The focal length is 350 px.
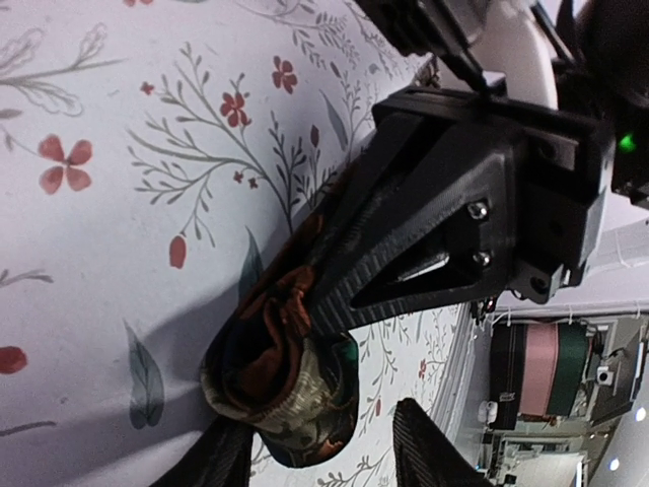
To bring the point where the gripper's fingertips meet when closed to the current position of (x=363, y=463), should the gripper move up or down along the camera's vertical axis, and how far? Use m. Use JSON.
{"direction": "down", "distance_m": 0.070}

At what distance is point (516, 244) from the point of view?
11.1cm

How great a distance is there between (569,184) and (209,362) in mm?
119

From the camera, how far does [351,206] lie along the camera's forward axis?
11.2cm

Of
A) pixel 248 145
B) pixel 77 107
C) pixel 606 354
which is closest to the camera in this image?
pixel 77 107

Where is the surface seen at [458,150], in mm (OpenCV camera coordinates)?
(40, -26, 94)

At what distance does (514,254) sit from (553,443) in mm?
3662

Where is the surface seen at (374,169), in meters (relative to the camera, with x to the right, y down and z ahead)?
(0.018, -0.023, 0.114)

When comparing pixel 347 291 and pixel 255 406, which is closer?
pixel 255 406

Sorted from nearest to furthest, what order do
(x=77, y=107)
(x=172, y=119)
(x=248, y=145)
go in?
1. (x=77, y=107)
2. (x=172, y=119)
3. (x=248, y=145)

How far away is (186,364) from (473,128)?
0.348 ft

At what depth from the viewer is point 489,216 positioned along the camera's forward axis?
0.099 meters

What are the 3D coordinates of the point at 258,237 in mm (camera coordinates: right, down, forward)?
(-20, 0, 110)

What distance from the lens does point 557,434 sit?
242.2cm

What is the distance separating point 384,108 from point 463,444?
1.653ft

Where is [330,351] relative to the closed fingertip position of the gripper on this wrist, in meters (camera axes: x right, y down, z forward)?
(0.002, -0.020, 0.001)

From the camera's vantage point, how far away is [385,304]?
0.111m

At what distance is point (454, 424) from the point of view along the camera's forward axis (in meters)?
0.351

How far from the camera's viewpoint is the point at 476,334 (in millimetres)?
477

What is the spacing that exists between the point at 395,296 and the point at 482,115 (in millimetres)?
67

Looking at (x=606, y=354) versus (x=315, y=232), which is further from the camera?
(x=606, y=354)

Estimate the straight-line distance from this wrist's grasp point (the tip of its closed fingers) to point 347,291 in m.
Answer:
0.038

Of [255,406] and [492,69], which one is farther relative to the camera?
[492,69]

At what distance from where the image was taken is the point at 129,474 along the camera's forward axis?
62mm

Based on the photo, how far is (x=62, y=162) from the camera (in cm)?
5.8

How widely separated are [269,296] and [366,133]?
0.124 m

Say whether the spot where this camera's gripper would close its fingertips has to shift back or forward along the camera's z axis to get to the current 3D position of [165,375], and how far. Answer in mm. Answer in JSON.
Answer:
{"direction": "back", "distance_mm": 17}
